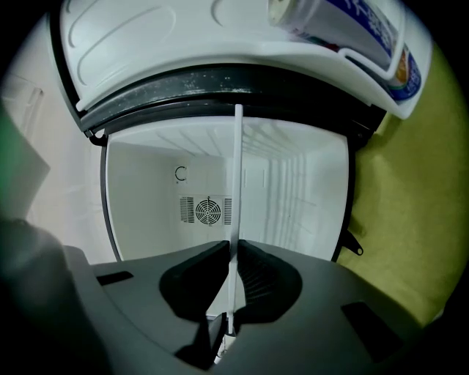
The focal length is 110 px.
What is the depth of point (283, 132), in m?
0.144
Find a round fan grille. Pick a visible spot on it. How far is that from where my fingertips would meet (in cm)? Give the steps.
Where the fingertips would meet: pixel (226, 237), depth ≈ 10.7 cm
Round fan grille: pixel (207, 210), depth ≈ 34.5 cm
Forward = object depth − fingertip depth = 34.5 − 10.7 = 23.8 cm
Right of the fingertips ≈ -7.4 cm
Down from the fingertips ≈ 2.6 cm
Straight-line distance = √(forward² + right² + down²) = √(23.8² + (-7.4)² + 2.6²) = 25.1 cm
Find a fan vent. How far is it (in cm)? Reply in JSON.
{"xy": [186, 202], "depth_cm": 34.6}
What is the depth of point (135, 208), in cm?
19.9
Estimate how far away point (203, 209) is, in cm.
34.5
